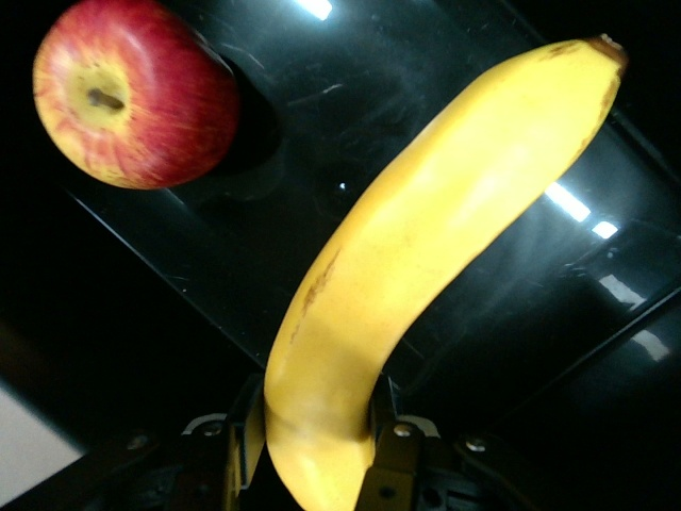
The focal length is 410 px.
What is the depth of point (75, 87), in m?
0.145
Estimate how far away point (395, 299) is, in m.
0.118
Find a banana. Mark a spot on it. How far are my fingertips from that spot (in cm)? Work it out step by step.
Where the fingertips would meet: pixel (317, 416), depth ~ 16.4 cm
Banana: pixel (426, 257), depth ~ 11.4 cm
Ahead = object depth - fingertip depth = 11.4 - 16.4 = -5.0 cm
Right of the fingertips ~ 3.3 cm
Down from the fingertips ~ -6.3 cm
Distance = sqrt(ahead**2 + right**2 + down**2) = sqrt((-5.0)**2 + 3.3**2 + (-6.3)**2) = 8.7 cm
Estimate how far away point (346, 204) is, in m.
0.204
